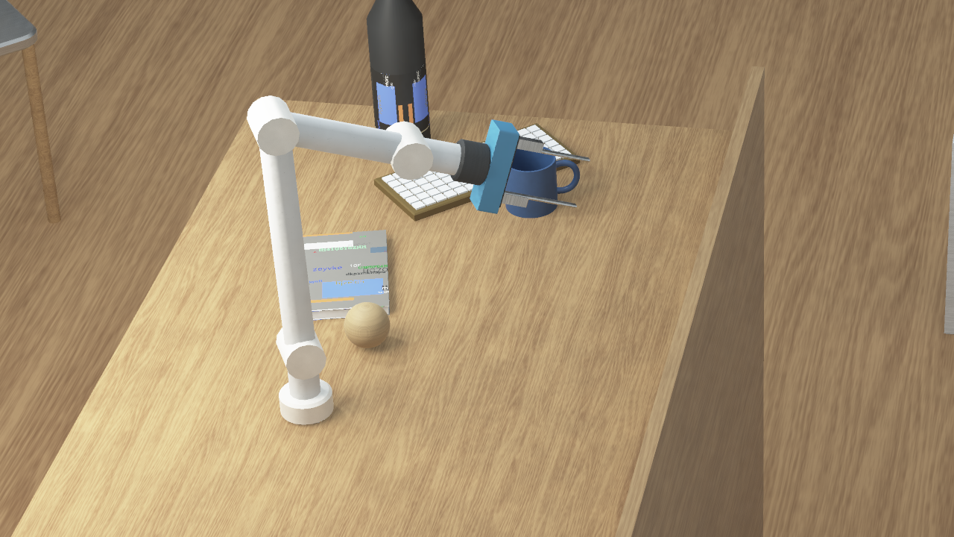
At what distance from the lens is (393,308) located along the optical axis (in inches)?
170.29

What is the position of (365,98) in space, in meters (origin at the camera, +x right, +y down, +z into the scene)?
(-0.254, -0.387, 6.693)

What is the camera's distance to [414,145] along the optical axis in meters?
3.937

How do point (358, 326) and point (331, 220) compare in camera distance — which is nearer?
point (358, 326)

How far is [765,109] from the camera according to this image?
656.0 centimetres

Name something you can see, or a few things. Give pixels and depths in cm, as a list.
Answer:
- ball (367, 324): 419.9 cm
- book (346, 271): 438.4 cm

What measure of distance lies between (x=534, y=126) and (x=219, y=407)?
2.785ft

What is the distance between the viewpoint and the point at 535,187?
4485 mm

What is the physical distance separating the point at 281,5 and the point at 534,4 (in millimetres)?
614

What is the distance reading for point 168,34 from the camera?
275.57 inches

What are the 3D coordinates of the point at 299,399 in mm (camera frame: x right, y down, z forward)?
(-247, 182, 4083)

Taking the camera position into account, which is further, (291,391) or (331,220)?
(331,220)

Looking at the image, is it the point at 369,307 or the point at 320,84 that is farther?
the point at 320,84

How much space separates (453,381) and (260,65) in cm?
280.3

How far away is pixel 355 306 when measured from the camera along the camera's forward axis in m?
4.221

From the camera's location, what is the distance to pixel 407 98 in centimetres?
462.1

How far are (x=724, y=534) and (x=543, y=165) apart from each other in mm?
645

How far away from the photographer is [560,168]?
4626 mm
